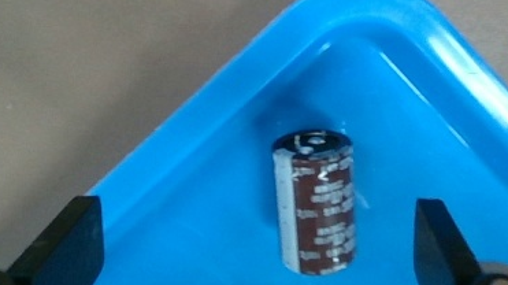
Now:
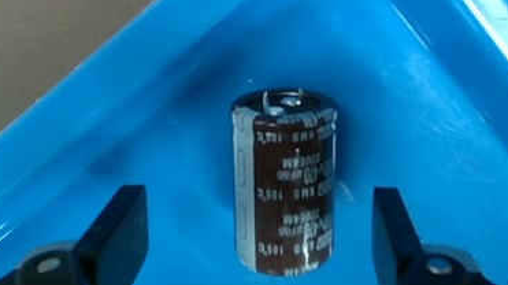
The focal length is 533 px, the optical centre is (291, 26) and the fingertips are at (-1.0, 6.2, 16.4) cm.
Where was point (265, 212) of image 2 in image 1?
[304, 227]
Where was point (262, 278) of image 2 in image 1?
[303, 278]
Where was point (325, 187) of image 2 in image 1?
[347, 204]
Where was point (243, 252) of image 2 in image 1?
[287, 259]
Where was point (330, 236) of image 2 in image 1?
[353, 242]
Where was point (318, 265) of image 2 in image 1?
[346, 265]
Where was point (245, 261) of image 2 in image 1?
[290, 265]
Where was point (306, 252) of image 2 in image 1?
[336, 256]
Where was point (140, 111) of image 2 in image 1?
[204, 154]
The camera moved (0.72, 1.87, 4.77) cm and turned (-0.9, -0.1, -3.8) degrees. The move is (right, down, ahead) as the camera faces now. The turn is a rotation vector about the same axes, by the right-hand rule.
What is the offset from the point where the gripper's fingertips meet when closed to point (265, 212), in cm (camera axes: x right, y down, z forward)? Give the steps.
Same point in image 1: (304, 227)
Lens distortion: small
Without the rotation = (304, 227) rotated by (0.9, 0.1, 3.8) degrees = (292, 218)
Parallax in x = 292 − 265 = 27 px
Pixels from centre = 292 − 291 = 1 px
Depth = (focal length × move right − pixels from centre × move ahead) / parallax = (533 × 0.72 − 1 × 4.77) / 27 = (383.76 − 4.77) / 27 = 378.99 / 27 = 14.0 cm
Right of the camera = (x − centre x) × depth / focal length = (265 − 291) × 14.0 / 533 = -0.7 cm
Down from the camera = (y − centre y) × depth / focal length = (212 − 26) × 14.0 / 533 = 4.9 cm
From the fingertips = (right, down, depth) − fingertips = (-0.7, 4.9, 14.0) − (-1.0, 6.2, 16.4) = (0.3, -1.3, -2.4) cm
Between the fingers? maybe
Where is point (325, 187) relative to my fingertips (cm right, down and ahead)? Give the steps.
Same point in image 1: (347, 204)
Lens distortion: small
Without the rotation = (347, 204) rotated by (0.9, 0.1, 3.8) degrees = (336, 198)
Parallax in x = 336 − 325 = 11 px
Pixels from centre = 336 − 291 = 45 px
Depth = (focal length × move right − pixels from centre × move ahead) / parallax = (533 × 0.72 − 45 × 4.77) / 11 = (383.76 − 214.65) / 11 = 169.11 / 11 = 15.4 cm
Right of the camera = (x − centre x) × depth / focal length = (325 − 291) × 15.4 / 533 = 1.0 cm
Down from the camera = (y − centre y) × depth / focal length = (187 − 26) × 15.4 / 533 = 4.7 cm
From the fingertips = (right, down, depth) − fingertips = (1.0, 4.7, 15.4) − (-1.0, 6.2, 16.4) = (2.0, -1.5, -1.0) cm
Between the fingers? maybe
